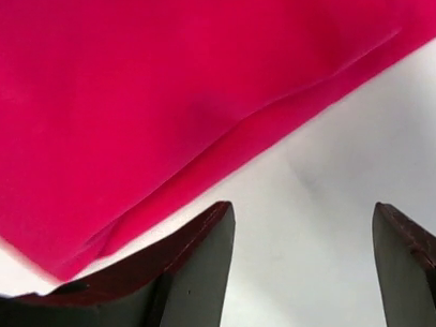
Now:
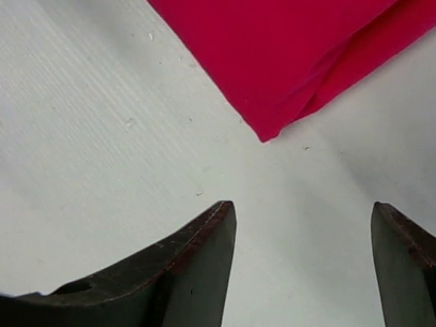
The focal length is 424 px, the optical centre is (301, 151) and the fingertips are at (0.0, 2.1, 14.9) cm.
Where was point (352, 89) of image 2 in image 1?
[149, 231]
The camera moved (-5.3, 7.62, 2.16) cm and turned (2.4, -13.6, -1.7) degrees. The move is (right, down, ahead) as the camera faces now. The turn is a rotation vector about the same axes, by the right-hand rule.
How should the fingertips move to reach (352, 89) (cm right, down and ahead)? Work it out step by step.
In image 1: (149, 231)
Lens distortion: small
With the camera's turn undone = (149, 231) rotated by (-2.4, 13.6, 1.7) degrees = (252, 242)
Disparity in y = 242 - 89 = 153 px
Pixels from centre = 242 - 151 = 91 px
Depth = (focal length · move down - pixels from centre · move ahead) / disparity = (424 · 7.62 - 91 · 2.16) / 153 = (3230.88 - 196.56) / 153 = 3034.32 / 153 = 19.8 cm
Right of the camera = (x - centre x) · depth / focal length = (352 - 301) · 19.8 / 424 = 2.4 cm
Down from the camera = (y - centre y) · depth / focal length = (89 - 151) · 19.8 / 424 = -2.9 cm
Offset = (right, down, depth) - fingertips = (2.4, -2.9, 19.8) - (0.0, 2.1, 14.9) = (2.4, -5.0, 4.9) cm
If I closed now, would that point be between the fingertips? no
